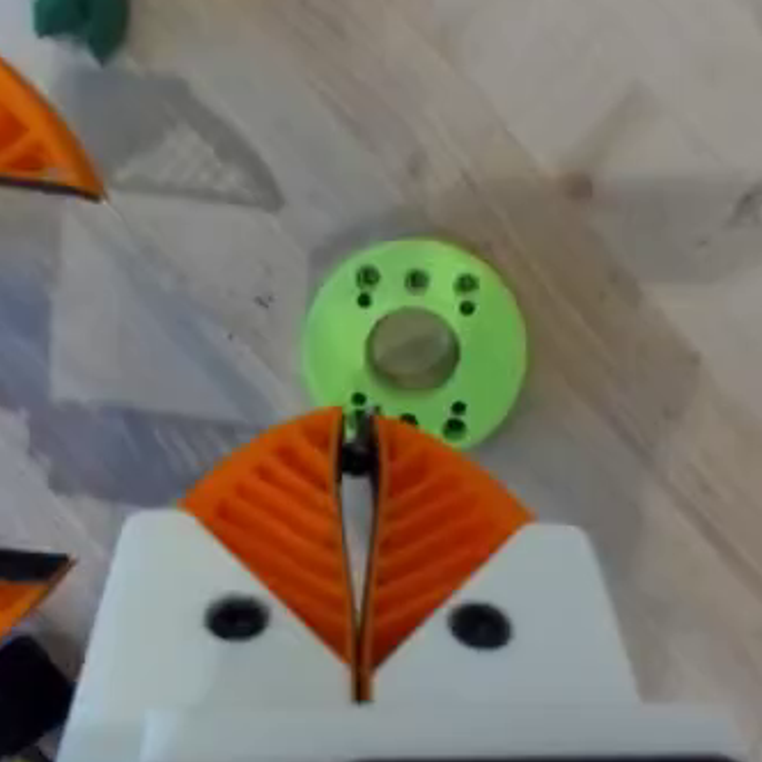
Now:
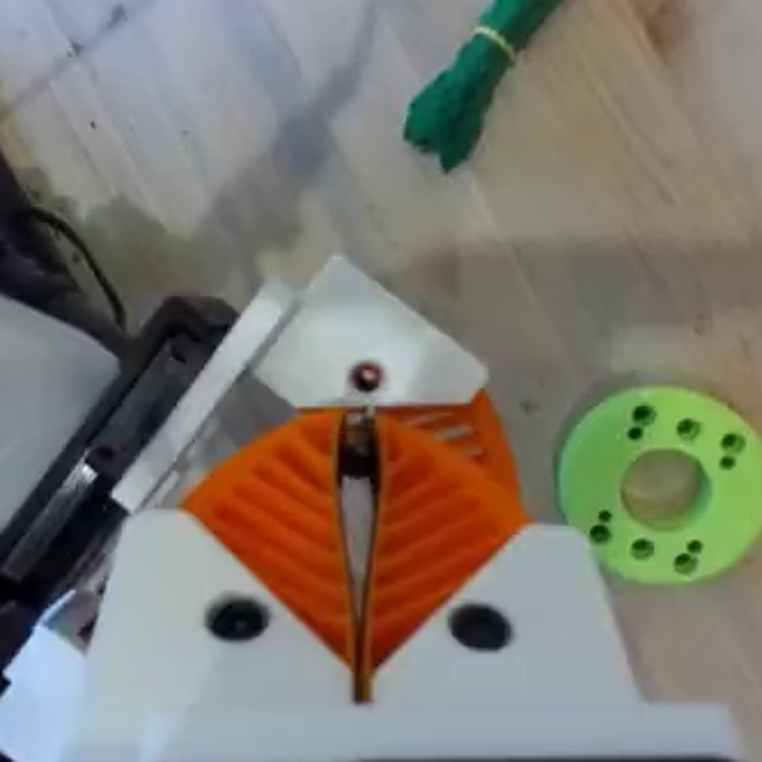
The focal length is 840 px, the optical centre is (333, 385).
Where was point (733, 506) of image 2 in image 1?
[487, 357]
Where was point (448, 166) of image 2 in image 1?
[103, 56]
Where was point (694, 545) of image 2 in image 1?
[457, 407]
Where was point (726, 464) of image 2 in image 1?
[466, 311]
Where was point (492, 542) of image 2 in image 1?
on the gripper
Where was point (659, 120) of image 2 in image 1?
out of view
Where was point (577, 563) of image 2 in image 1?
on the gripper
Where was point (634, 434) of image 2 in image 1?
[364, 301]
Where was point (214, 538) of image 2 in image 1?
on the gripper
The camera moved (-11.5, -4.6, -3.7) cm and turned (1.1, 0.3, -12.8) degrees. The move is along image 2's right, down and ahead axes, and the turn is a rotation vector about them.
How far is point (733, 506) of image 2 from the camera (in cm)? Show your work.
In image 1: (487, 357)
Lens distortion: small
Corrected for the turn = (487, 357) rotated by (-1.1, -0.3, 12.8) degrees = (483, 407)
Disparity in x = 483 − 733 = -250 px
Pixels from centre = 483 − 333 = 150 px
Depth = (focal length × move right − pixels from centre × move ahead) / disparity = (840 × (-11.5) − 150 × (-3.7)) / (-250) = (-9660 − (-555)) / (-250) = -9105 / (-250) = 36.4 cm
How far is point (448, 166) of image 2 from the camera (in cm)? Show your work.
In image 1: (103, 56)
Lens distortion: small
Corrected for the turn = (103, 56) rotated by (-1.1, -0.3, 12.8) degrees = (176, 31)
Disparity in x = 176 − 448 = -272 px
Pixels from centre = 176 − 333 = -157 px
Depth = (focal length × move right − pixels from centre × move ahead) / disparity = (840 × (-11.5) − (-157) × (-3.7)) / (-272) = (-9660 − 580.9) / (-272) = -10240.9 / (-272) = 37.7 cm
